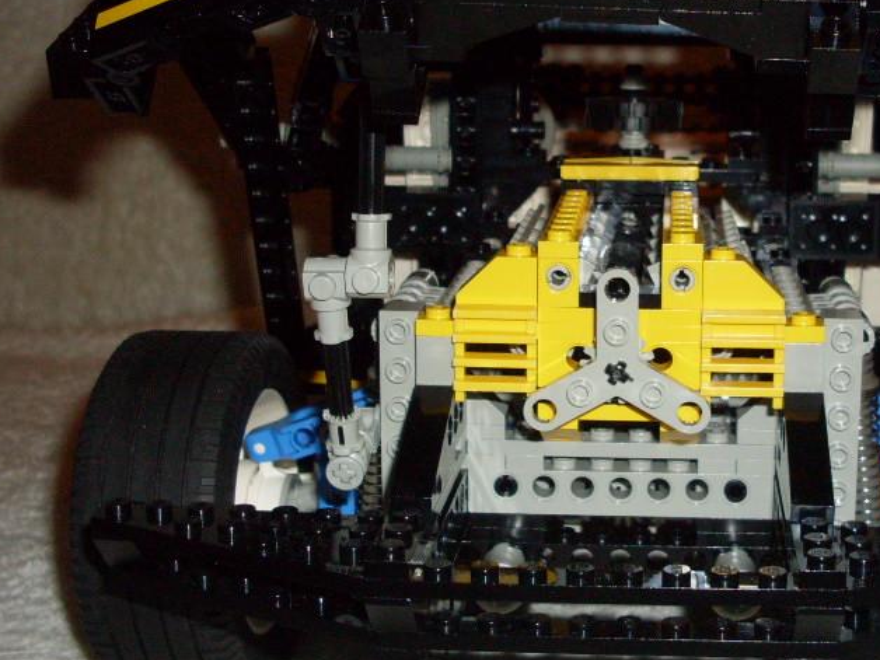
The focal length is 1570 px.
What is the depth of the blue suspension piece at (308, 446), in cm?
36.3
